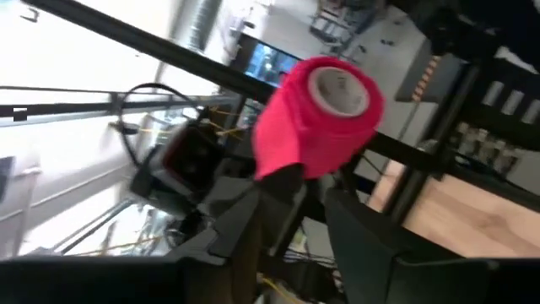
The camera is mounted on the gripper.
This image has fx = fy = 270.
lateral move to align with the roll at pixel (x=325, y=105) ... 1.3 cm right.
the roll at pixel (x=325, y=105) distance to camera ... 12.0 cm.
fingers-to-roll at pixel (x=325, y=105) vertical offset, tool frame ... 3.4 cm up.
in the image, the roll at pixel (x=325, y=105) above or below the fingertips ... Above.
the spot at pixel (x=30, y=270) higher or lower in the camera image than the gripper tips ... Lower.
